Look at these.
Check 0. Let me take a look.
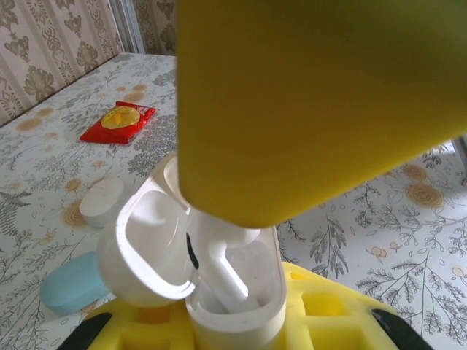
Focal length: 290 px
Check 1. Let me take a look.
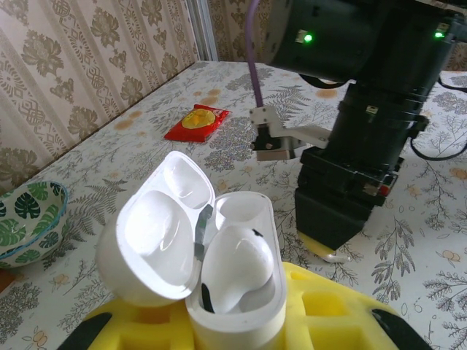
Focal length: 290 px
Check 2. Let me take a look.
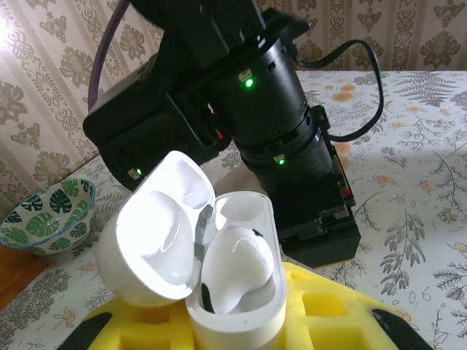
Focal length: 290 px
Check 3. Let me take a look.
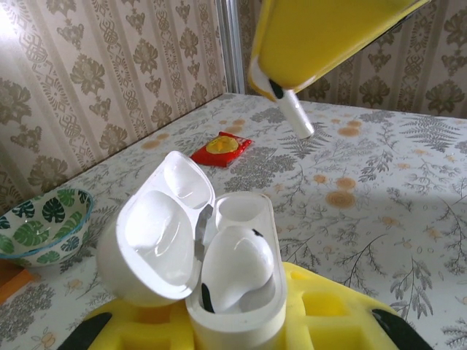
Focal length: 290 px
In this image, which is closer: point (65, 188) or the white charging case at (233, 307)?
the white charging case at (233, 307)

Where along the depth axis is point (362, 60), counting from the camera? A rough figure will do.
about 26 inches

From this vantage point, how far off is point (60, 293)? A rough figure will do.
about 12 inches

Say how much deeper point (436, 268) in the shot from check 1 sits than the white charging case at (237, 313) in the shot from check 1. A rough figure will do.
about 8 inches

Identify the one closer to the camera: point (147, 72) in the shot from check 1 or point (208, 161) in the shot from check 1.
point (208, 161) in the shot from check 1

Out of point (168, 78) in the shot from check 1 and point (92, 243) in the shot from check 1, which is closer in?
point (92, 243) in the shot from check 1

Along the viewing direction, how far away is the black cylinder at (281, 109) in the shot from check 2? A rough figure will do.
about 6 inches

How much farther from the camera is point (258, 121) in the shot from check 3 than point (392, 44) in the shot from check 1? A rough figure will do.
18 inches

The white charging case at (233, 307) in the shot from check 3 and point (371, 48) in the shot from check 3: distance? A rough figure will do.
about 28 inches

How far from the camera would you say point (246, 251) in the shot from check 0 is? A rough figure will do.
about 3 inches

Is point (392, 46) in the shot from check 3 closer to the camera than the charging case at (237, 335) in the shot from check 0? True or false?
false

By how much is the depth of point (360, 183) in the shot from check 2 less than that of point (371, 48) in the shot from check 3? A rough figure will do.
11 inches

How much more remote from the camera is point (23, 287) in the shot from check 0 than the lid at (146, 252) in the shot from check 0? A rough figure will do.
about 8 inches

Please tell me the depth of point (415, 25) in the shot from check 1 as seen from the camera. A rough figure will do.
about 7 inches

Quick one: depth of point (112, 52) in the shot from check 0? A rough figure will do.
about 28 inches

